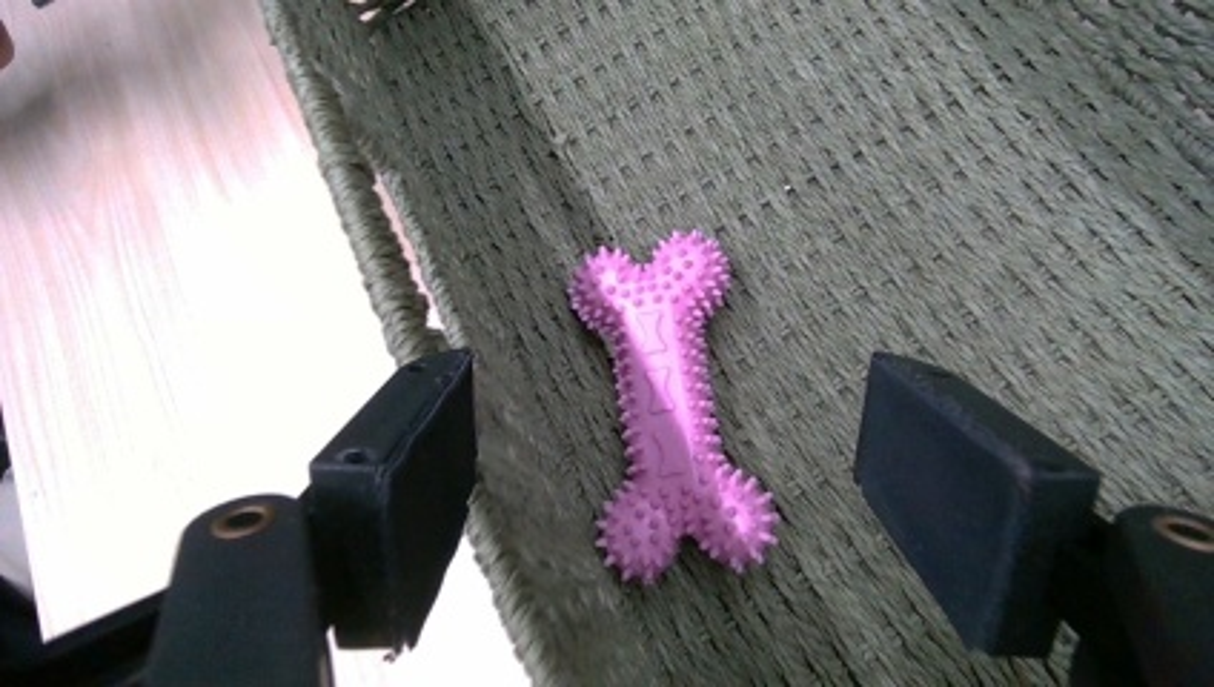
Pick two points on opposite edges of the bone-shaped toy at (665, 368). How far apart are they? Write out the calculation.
Actual size ~ 9.7 cm
Endpoints: (651, 256), (688, 537)
Apparent size = sqrt((688 - 651)**2 + (537 - 256)**2) = 283 px
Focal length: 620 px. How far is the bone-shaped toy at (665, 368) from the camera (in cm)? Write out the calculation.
Depth = focal length * actual size / apparent size = 620 * 9.7 / 283 = 21.3 cm
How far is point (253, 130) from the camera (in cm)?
32.5
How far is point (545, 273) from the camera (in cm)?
26.0
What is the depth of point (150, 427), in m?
0.284
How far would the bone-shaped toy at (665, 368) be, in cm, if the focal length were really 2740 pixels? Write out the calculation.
Depth = focal length * actual size / apparent size = 2740 * 9.7 / 283 = 93.9 cm
